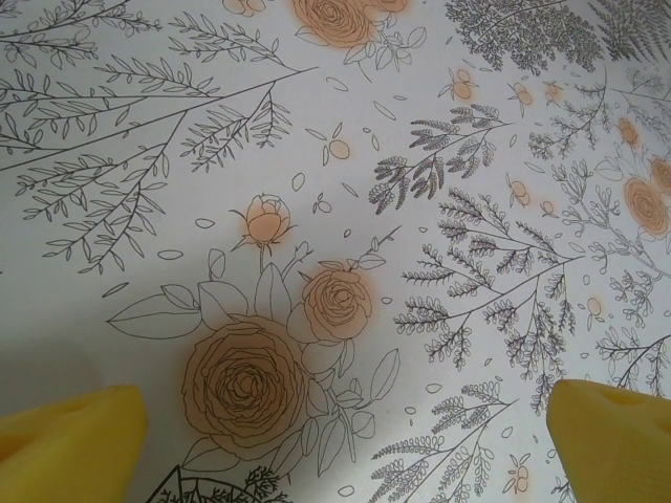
Taking depth into account, the point at (537, 415) and the point at (302, 202) are 13 centimetres apart.
The point at (395, 447) has a depth from the camera of 14 centimetres.
Between the point at (257, 204) and the point at (507, 86), the one that lies farther from the camera is the point at (507, 86).
The point at (507, 86) and the point at (165, 438) are 24 centimetres apart.
Of the two, the point at (302, 202) and the point at (382, 152), the farther is the point at (382, 152).
When the point at (537, 415) and the point at (165, 438) are compared by distance to the camera, the closer is the point at (165, 438).
